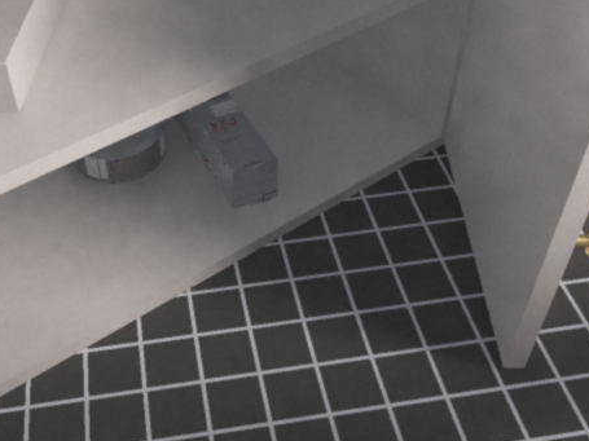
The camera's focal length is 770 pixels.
Operator: Find the distance between pixel 241,373 and the camera.
Robot: 533 mm
Operator: How far is pixel 423,129 from me, looking through this camera?
Robot: 714 mm
Operator: What's the distance to the box at 231,150 from the camera position?
Robot: 618 mm
Operator: If I'm looking through this camera, how far away is pixel 228,342?
Robot: 552 mm
Operator: What is the depth value of pixel 306,357?
Robot: 545 mm
Operator: Now find how far the box at 231,150 is from pixel 241,373.
Robot: 184 mm
Operator: What's the z-distance of pixel 332,199 from the camera?
Robot: 648 mm
